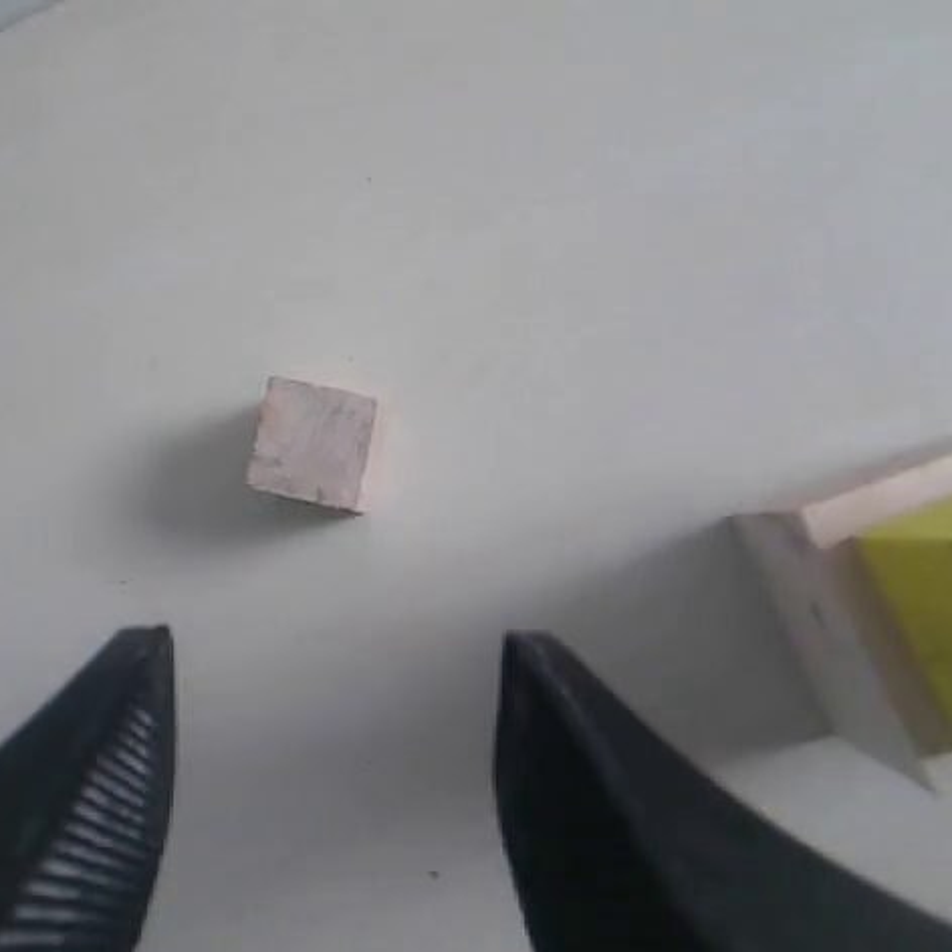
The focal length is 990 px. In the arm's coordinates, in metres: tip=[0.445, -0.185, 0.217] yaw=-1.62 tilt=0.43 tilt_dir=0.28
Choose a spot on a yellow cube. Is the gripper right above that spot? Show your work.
Yellow cube: pixel (924, 555)
Going straight down, the gripper lands at: (435, 558)
Offset right in the picture: about 0.113 m
Offset up in the picture: about 0.011 m
Picture right, in the arm's axes = (cos(yaw), sin(yaw)) = (cos(-1.62), sin(-1.62)) = (-0.049, -0.999)
Picture up, in the arm's axes = (-sin(yaw), cos(yaw)) = (0.999, -0.049)
Move = offset right * picture right + offset up * picture up = 0.113 * (-0.049, -0.999) + 0.011 * (0.999, -0.049) = (0.005, -0.113) m
Target = tip + move = (0.445, -0.185) + (0.005, -0.113) = (0.450, -0.298) m
Distance to move = sqrt(0.005^2 + (-0.113)^2) = 0.113 m
Lined up (within 0.02 m)? 0.113 >= 0.02, so no
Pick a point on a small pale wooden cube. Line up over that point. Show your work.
Small pale wooden cube: pixel (309, 458)
Going straight down, the gripper lands at: (435, 558)
Offset right in the picture: about -0.040 m
Offset up in the picture: about 0.035 m
Picture right, in the arm's axes = (cos(yaw), sin(yaw)) = (cos(-1.62), sin(-1.62)) = (-0.049, -0.999)
Picture up, in the arm's axes = (-sin(yaw), cos(yaw)) = (0.999, -0.049)
Move = offset right * picture right + offset up * picture up = -0.040 * (-0.049, -0.999) + 0.035 * (0.999, -0.049) = (0.037, 0.038) m
Target = tip + move = (0.445, -0.185) + (0.037, 0.038) = (0.482, -0.147) m
Distance to move = sqrt(0.037^2 + 0.038^2) = 0.053 m
Already lined up (within 0.02 m)? 0.053 >= 0.02, so no
